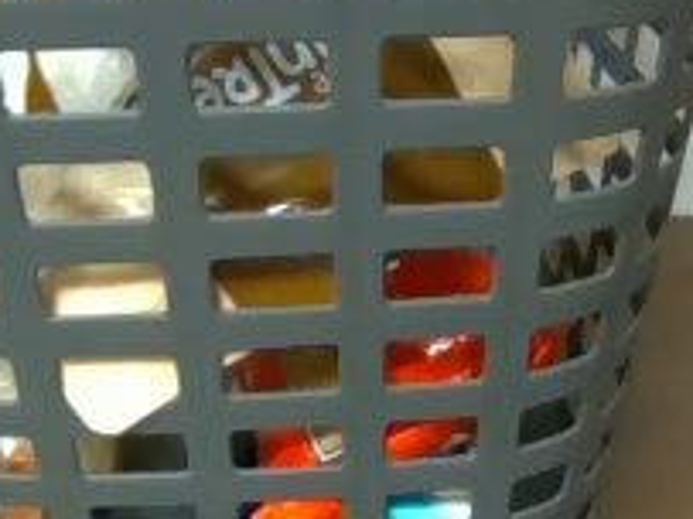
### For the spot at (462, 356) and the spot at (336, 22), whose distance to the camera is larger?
the spot at (462, 356)

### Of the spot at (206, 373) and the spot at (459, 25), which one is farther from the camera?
the spot at (206, 373)

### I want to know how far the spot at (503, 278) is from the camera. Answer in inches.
9.5in

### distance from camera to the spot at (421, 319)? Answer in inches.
9.6in

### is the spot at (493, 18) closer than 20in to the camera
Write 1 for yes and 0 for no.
1

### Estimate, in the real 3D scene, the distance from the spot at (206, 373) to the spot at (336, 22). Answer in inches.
3.3in

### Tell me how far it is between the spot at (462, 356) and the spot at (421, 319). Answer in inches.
1.0in

